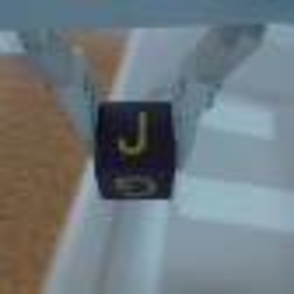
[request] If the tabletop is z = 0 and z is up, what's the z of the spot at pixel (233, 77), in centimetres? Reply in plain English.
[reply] The spot at pixel (233, 77) is 3cm above the tabletop.
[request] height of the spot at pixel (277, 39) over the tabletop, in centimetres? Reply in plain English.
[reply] Measured up from the tabletop, the spot at pixel (277, 39) is at 9cm.
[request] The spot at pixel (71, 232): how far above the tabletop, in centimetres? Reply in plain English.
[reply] The spot at pixel (71, 232) is 10cm above the tabletop.
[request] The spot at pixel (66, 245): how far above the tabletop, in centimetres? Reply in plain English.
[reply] Measured up from the tabletop, the spot at pixel (66, 245) is at 10cm.
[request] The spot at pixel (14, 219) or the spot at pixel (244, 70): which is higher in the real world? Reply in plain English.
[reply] Of the spot at pixel (14, 219) and the spot at pixel (244, 70), the spot at pixel (244, 70) is higher.
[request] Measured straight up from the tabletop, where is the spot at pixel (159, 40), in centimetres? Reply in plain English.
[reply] The spot at pixel (159, 40) is 8cm above the tabletop.
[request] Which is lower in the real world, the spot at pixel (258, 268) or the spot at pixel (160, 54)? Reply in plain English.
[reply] Of the spot at pixel (258, 268) and the spot at pixel (160, 54), the spot at pixel (258, 268) is lower.
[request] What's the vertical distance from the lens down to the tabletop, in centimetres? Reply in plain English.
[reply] The camera is 32cm above the tabletop.
